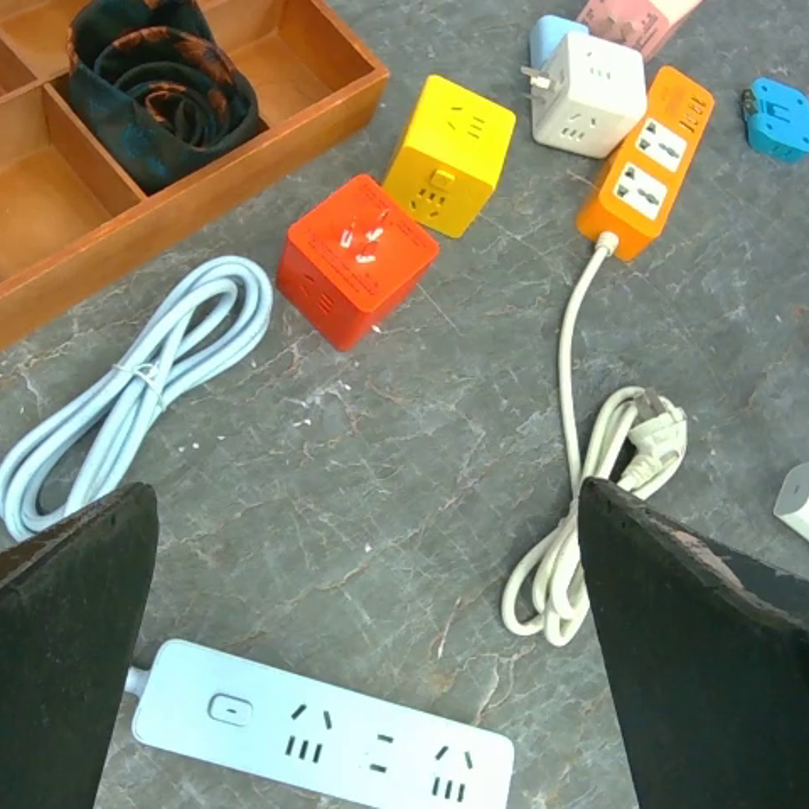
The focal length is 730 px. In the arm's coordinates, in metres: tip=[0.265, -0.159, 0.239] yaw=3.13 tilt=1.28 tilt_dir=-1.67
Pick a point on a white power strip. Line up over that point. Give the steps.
White power strip: pixel (230, 712)
Where the gripper would land: (239, 616)
Offset right in the picture ~ -0.005 m
Offset up in the picture ~ -0.043 m
Picture right, in the arm's axes = (cos(yaw), sin(yaw)) = (cos(3.13), sin(3.13)) = (-1.000, 0.012)
Picture up, in the arm's axes = (-sin(yaw), cos(yaw)) = (-0.012, -1.000)
Move = offset right * picture right + offset up * picture up = -0.005 * (-1.000, 0.012) + (-0.043) * (-0.012, -1.000) = (0.006, 0.043) m
Target = tip + move = (0.265, -0.159) + (0.006, 0.043) = (0.271, -0.116) m
Length of the move = sqrt(0.006**2 + 0.043**2) = 0.043 m
Lined up before moving (within 0.02 m)? 0.043 >= 0.02, so no
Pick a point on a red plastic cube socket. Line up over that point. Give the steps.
Red plastic cube socket: pixel (359, 251)
Where the gripper would land: (239, 616)
Offset right in the picture ~ 0.044 m
Offset up in the picture ~ 0.174 m
Picture right, in the arm's axes = (cos(yaw), sin(yaw)) = (cos(3.13), sin(3.13)) = (-1.000, 0.012)
Picture up, in the arm's axes = (-sin(yaw), cos(yaw)) = (-0.012, -1.000)
Move = offset right * picture right + offset up * picture up = 0.044 * (-1.000, 0.012) + 0.174 * (-0.012, -1.000) = (-0.046, -0.173) m
Target = tip + move = (0.265, -0.159) + (-0.046, -0.173) = (0.219, -0.332) m
Length of the move = sqrt((-0.046)**2 + (-0.173)**2) = 0.179 m
Lined up before moving (within 0.02 m)? 0.179 >= 0.02, so no
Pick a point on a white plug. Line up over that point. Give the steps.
White plug: pixel (587, 85)
Where the gripper would land: (239, 616)
Offset right in the picture ~ 0.195 m
Offset up in the picture ~ 0.328 m
Picture right, in the arm's axes = (cos(yaw), sin(yaw)) = (cos(3.13), sin(3.13)) = (-1.000, 0.012)
Picture up, in the arm's axes = (-sin(yaw), cos(yaw)) = (-0.012, -1.000)
Move = offset right * picture right + offset up * picture up = 0.195 * (-1.000, 0.012) + 0.328 * (-0.012, -1.000) = (-0.199, -0.326) m
Target = tip + move = (0.265, -0.159) + (-0.199, -0.326) = (0.066, -0.485) m
Length of the move = sqrt((-0.199)**2 + (-0.326)**2) = 0.382 m
Lined up before moving (within 0.02 m)? 0.382 >= 0.02, so no
